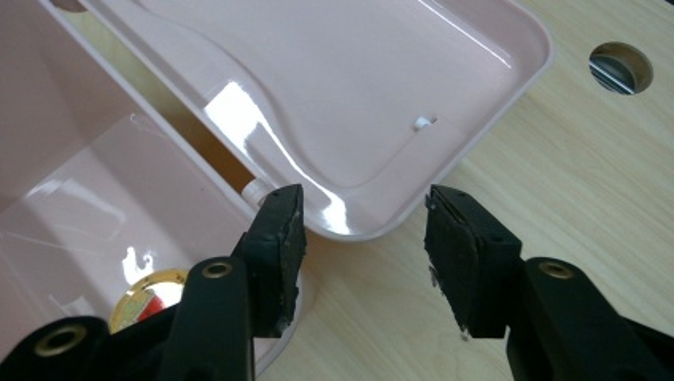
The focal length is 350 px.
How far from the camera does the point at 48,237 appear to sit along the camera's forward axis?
24.3 centimetres

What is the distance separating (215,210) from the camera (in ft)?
0.815

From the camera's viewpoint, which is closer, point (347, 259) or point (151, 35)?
point (151, 35)

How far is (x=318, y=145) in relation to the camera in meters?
0.158

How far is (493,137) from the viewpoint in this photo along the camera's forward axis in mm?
263

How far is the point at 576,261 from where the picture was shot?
0.236 meters

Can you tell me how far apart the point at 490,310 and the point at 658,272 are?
0.812 ft

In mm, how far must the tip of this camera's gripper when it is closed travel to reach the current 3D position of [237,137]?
68

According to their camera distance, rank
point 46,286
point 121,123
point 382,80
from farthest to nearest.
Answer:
point 121,123 > point 46,286 > point 382,80

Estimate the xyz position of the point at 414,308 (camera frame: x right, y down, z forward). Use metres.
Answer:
(0.051, 0.079, 0.229)

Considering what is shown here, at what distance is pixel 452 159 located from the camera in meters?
0.145

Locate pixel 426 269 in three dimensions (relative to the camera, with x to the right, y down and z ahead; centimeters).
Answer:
(6.2, 5.4, 23.6)

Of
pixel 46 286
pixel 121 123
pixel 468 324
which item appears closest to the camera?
pixel 468 324

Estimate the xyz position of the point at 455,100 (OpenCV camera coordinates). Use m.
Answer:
(0.059, -0.044, 0.172)

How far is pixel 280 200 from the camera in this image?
91mm

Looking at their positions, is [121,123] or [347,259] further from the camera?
[121,123]

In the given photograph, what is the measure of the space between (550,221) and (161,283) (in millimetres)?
264

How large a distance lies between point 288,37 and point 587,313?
0.174 m

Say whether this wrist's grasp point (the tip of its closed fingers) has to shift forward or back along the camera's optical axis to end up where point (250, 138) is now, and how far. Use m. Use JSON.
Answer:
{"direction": "forward", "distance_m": 0.037}

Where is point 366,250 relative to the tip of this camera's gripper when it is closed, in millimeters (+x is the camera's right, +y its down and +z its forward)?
(12, 35, 128)

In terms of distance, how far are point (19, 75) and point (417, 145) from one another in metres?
0.223

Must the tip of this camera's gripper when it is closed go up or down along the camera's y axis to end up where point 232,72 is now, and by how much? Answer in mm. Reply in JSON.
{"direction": "up", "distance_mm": 63}

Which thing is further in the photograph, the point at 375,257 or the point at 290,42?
the point at 375,257

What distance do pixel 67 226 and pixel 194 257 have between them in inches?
3.80

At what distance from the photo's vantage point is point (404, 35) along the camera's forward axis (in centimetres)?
18.8

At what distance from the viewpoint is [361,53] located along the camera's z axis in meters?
0.182
